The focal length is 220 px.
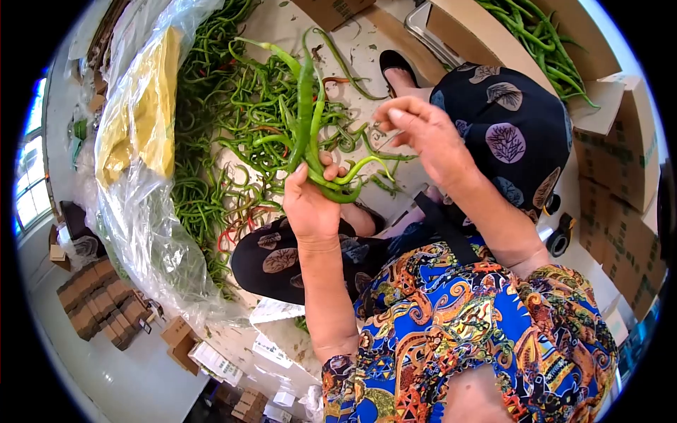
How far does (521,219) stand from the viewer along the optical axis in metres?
0.22

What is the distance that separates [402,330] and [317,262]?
0.492ft

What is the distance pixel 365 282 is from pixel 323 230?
18.4cm

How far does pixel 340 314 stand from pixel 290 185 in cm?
21.0

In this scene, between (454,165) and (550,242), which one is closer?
(454,165)

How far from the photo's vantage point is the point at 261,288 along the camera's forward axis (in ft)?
1.09

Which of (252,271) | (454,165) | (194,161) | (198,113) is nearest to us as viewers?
(454,165)

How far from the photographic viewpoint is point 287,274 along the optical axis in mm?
340

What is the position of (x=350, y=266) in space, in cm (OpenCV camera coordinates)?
(1.1, 10.8, 43.4)

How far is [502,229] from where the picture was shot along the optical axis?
0.24 meters

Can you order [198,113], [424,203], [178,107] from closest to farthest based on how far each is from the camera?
[424,203] → [178,107] → [198,113]

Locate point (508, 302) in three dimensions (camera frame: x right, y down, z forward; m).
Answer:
(0.180, 0.098, 0.172)

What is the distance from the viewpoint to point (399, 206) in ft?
2.14

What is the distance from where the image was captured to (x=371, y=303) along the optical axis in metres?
0.39

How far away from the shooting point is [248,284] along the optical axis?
12.89 inches

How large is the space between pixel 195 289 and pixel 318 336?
922 mm

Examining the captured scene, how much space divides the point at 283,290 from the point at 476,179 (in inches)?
13.08

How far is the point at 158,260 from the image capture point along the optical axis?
700 mm

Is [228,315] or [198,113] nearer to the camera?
[198,113]

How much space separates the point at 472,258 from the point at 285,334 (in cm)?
79.7

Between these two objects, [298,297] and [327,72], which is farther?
[327,72]

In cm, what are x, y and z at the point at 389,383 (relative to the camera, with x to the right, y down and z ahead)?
(5.2, 19.8, 19.1)

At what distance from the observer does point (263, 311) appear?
2.294ft
